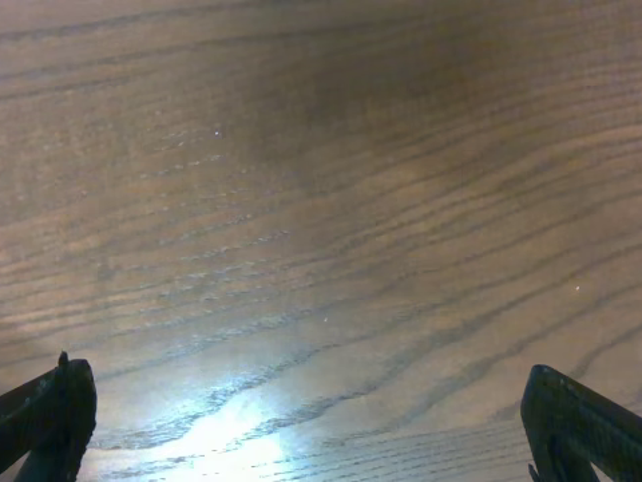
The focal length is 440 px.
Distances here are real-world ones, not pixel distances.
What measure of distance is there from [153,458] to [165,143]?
15.4 cm

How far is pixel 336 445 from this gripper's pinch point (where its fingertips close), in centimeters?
12.9

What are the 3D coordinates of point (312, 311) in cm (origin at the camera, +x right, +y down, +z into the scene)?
(-0.4, 3.3, 20.6)

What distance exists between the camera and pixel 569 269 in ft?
0.66

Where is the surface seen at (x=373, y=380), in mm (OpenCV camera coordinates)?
(25, 66, 206)

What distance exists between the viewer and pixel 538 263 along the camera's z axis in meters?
0.20

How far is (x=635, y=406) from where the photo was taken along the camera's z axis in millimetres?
202

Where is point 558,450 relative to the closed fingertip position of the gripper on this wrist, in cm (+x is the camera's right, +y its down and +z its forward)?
(4.9, 0.6, -1.0)

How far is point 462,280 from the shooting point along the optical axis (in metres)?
0.20

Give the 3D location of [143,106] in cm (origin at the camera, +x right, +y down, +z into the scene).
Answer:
(-8.6, -6.5, 20.6)

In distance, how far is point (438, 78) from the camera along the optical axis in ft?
0.66

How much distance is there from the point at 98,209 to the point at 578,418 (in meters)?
0.21

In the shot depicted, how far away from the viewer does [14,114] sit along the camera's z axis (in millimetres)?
208

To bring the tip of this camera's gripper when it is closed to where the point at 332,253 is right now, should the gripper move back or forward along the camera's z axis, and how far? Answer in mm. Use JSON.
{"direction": "forward", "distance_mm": 110}

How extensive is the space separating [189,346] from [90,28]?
161 millimetres

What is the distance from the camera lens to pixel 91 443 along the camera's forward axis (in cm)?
21.1

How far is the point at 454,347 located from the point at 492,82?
0.12 m

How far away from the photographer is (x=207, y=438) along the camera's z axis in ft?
0.69

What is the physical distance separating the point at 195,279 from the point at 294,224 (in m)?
0.06

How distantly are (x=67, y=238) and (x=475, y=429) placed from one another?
216mm

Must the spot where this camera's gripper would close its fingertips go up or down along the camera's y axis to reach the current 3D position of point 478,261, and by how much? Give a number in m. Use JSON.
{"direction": "up", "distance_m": 0.025}

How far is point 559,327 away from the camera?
0.20 meters
